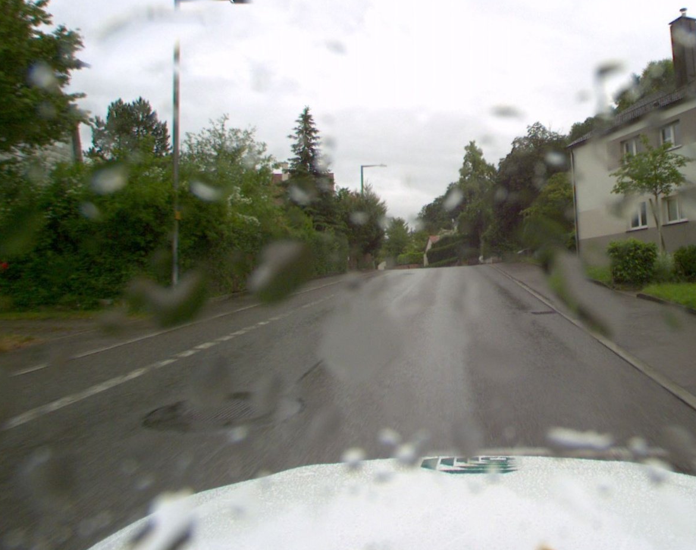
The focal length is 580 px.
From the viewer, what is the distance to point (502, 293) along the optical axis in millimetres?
16057

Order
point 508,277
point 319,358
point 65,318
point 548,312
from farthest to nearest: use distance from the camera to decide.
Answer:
point 508,277 > point 65,318 > point 548,312 > point 319,358

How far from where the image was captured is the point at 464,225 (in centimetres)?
7323

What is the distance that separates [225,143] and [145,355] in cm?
1805

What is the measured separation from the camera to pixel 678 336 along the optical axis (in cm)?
751

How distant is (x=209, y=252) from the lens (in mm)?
17132

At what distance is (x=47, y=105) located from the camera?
16.4m

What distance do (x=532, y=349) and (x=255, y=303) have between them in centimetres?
1035

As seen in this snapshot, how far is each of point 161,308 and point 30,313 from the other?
2911 millimetres

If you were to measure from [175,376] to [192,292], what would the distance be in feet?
29.3

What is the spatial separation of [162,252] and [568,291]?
35.0ft

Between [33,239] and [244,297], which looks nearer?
[33,239]

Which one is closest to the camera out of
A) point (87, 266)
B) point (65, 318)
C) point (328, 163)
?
point (65, 318)

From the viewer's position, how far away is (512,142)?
4108cm

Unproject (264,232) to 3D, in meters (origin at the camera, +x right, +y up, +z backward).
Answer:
(-2.73, 1.53, -21.39)

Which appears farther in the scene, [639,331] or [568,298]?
[568,298]

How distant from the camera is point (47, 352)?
386 inches

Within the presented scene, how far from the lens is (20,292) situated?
15.6m

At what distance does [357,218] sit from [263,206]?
68.6ft

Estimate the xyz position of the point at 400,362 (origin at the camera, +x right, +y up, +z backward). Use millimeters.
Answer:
(736, -1104, -7492)

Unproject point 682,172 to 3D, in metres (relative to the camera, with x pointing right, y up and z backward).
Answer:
(10.65, 3.18, -16.56)

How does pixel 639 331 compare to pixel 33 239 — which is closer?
pixel 639 331

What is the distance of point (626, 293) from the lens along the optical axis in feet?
44.1
